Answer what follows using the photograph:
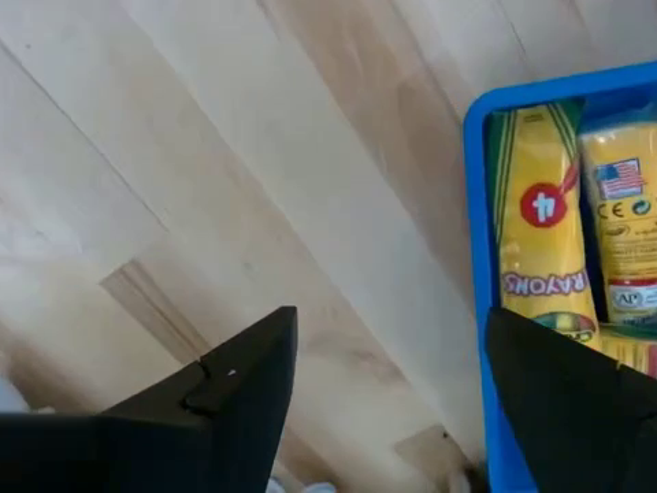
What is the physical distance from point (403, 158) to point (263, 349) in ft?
0.375

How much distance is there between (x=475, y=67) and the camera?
0.518 feet

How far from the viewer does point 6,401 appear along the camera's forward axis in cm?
19.5

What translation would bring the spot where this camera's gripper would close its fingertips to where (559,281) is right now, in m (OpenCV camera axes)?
(0.064, -0.007, 0.042)

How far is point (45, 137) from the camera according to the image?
0.176 meters

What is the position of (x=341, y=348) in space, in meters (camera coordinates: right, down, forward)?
(0.006, 0.048, 0.210)

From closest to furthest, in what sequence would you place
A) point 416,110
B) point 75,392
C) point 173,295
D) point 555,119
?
1. point 555,119
2. point 416,110
3. point 173,295
4. point 75,392

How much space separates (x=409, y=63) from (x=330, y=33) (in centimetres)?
3.0

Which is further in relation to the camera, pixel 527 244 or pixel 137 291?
pixel 137 291

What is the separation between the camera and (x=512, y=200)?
0.151 m

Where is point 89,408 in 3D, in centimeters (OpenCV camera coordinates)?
(-12.1, 8.3, 23.1)

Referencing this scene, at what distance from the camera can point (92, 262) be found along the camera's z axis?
19.7 centimetres

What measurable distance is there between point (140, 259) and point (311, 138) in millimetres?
91

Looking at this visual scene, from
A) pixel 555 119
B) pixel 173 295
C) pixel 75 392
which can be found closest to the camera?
pixel 555 119

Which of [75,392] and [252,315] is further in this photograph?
[75,392]

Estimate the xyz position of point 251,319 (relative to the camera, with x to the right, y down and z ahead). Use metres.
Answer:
(-0.035, 0.034, 0.205)

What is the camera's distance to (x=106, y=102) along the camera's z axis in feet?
0.555

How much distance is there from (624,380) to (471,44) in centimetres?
12.9

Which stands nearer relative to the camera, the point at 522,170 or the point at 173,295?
the point at 522,170

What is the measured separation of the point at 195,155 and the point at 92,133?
0.039 m

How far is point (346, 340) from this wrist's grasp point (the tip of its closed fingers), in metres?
0.103

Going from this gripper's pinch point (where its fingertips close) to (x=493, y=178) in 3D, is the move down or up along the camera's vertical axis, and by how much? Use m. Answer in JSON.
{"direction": "up", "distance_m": 0.043}

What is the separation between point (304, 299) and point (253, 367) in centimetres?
12.7

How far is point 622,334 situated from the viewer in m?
0.167

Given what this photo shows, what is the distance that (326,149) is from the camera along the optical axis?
173 mm

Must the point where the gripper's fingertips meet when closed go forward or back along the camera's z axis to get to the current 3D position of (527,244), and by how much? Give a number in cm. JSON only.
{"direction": "forward", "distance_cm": 4.3}

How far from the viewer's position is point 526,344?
83mm
